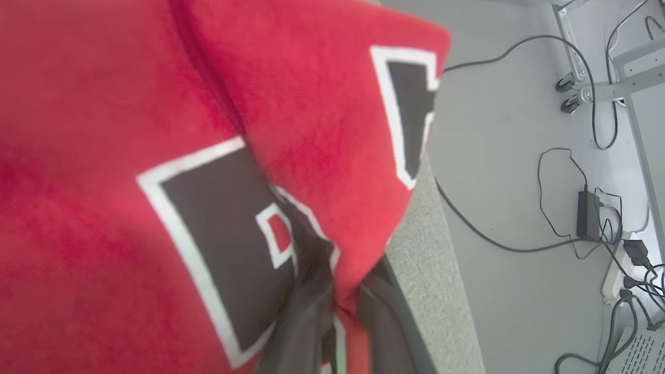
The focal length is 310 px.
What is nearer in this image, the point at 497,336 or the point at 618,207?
the point at 497,336

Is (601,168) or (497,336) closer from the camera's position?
(497,336)

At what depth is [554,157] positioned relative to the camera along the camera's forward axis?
753mm

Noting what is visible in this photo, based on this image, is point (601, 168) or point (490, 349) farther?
point (601, 168)

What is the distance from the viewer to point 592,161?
80.7 cm

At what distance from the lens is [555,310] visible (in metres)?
0.69

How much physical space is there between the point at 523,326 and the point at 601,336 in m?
0.28

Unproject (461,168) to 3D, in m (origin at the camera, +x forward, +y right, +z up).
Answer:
(0.641, 0.269, 0.039)

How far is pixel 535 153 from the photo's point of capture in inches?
28.64

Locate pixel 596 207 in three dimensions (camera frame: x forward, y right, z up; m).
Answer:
(0.777, 0.688, -0.053)

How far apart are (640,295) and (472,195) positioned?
64.1 centimetres

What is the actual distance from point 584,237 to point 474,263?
1.196ft

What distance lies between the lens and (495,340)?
61.6cm

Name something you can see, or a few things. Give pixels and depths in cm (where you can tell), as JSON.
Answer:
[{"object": "black power adapter", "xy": [587, 215], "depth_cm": 75.7}, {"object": "vented grey box", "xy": [647, 367]}, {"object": "pale floor", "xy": [515, 165], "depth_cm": 69.7}]

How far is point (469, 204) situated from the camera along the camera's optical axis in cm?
63.1

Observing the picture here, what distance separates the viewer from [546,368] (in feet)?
2.16

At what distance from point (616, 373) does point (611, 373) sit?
11 mm

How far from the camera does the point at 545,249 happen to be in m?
0.70
